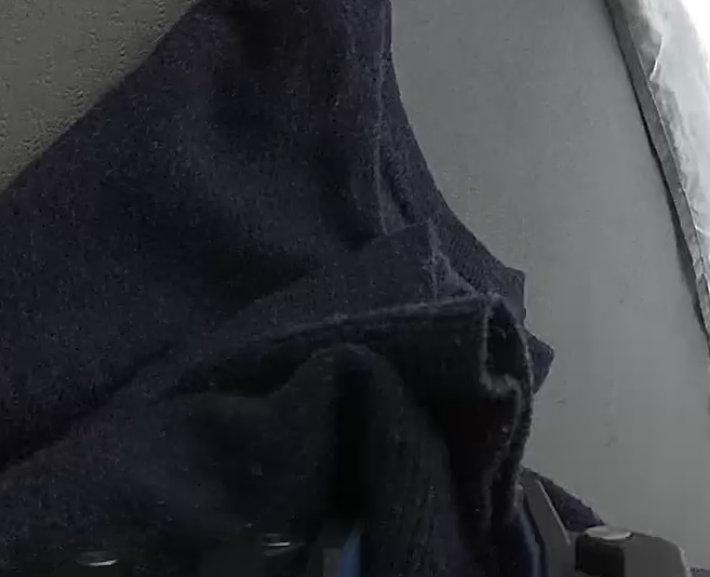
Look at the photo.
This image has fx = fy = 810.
Operator: Is pixel column 222, row 119 nearer than 10 cm to the camera or not?
[A] No
[B] Yes
Robot: A
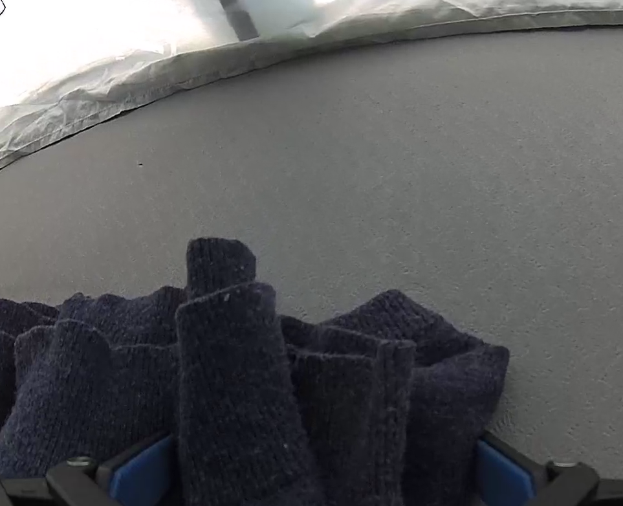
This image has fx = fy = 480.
Operator: Is pixel column 520, row 264 nearer than 10 cm to the camera or not?
[A] Yes
[B] No
Robot: B
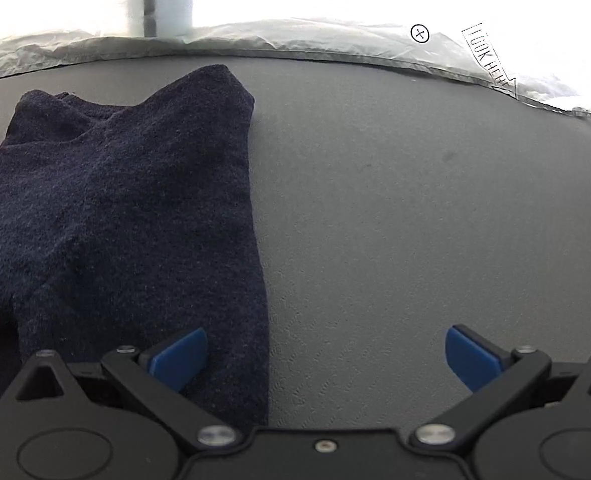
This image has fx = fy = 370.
Operator: Is pixel column 53, row 220 nearer than 13 cm to the camera or not?
[A] No
[B] Yes
Robot: A
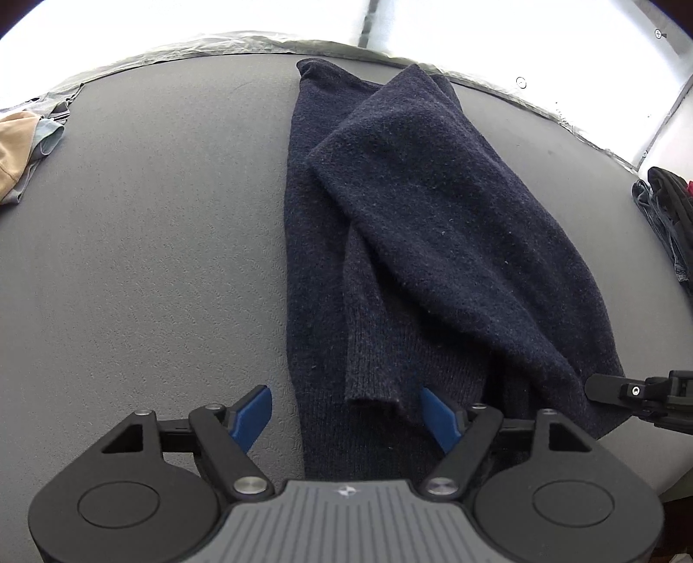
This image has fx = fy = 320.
Operator: Is pixel column 563, row 374 nearer than 38 cm to the camera or not?
[A] Yes
[B] No
Robot: A
